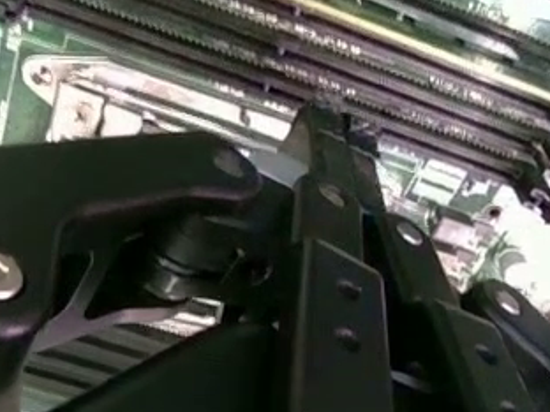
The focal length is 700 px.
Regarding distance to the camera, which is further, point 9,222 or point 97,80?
point 97,80

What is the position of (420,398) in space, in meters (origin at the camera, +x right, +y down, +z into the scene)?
(0.019, 0.025, 0.090)

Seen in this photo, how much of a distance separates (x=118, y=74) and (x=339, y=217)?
3.37 inches

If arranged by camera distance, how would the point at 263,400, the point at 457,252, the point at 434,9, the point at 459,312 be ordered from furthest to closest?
the point at 457,252 > the point at 434,9 > the point at 459,312 > the point at 263,400

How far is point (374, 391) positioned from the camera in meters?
0.076

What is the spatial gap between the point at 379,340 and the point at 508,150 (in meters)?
0.112

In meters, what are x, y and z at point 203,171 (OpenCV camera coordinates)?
(-0.011, -0.005, 0.106)

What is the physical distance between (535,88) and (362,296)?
2.83 inches

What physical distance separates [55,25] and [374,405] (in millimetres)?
127

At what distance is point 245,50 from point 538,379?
0.100m

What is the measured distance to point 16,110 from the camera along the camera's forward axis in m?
0.181

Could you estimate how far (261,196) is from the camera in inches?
4.59

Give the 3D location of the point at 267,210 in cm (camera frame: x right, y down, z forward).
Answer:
(-0.1, 0.1, 11.4)

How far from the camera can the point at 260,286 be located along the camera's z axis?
105 millimetres

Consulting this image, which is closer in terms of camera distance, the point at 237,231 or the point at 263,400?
the point at 263,400

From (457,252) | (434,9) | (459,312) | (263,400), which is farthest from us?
(457,252)

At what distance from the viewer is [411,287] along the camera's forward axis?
0.107 meters

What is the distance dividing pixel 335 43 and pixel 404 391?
0.099 meters

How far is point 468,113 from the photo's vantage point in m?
0.173

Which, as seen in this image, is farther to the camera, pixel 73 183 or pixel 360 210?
pixel 360 210

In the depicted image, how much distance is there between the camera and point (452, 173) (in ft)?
0.619

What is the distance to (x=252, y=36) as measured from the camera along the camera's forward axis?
164mm

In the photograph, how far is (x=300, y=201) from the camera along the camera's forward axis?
0.366 feet
